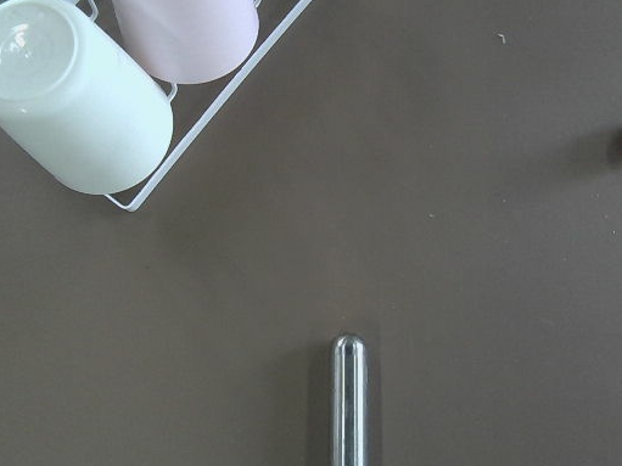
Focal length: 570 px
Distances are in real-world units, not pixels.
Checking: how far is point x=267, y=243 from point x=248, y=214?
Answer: 0.9 inches.
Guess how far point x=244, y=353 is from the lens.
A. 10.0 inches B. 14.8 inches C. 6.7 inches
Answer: B
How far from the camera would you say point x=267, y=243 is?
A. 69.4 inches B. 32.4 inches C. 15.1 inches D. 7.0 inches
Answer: C
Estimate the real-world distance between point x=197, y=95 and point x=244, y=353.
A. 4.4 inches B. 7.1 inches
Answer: B
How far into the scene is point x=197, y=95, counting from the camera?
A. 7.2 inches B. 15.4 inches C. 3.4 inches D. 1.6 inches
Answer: B
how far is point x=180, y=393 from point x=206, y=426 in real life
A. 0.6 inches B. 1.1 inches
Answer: B
